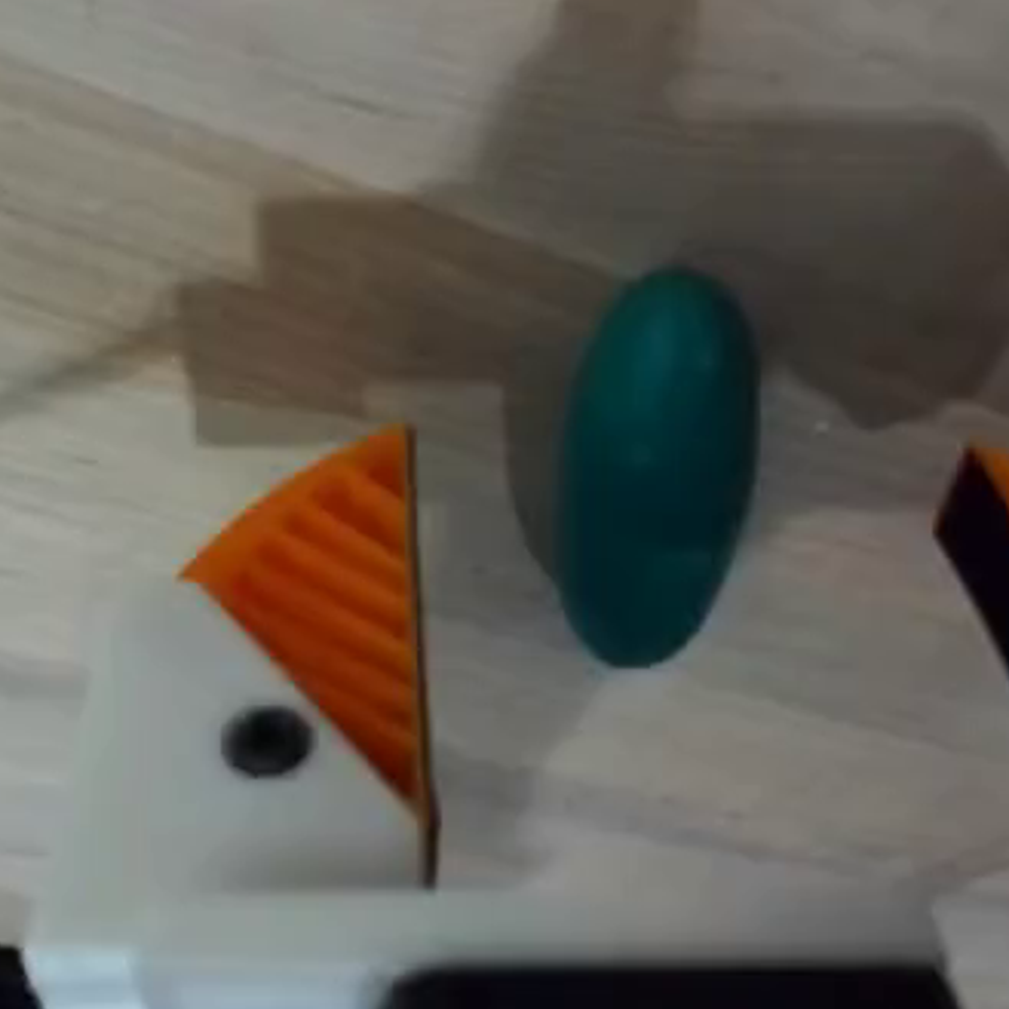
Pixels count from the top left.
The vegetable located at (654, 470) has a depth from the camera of 17.1 cm.
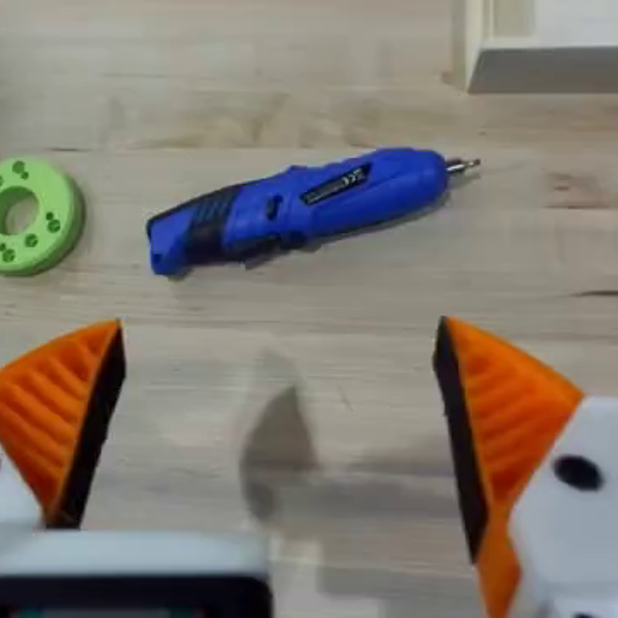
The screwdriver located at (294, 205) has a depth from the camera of 40.3 cm.
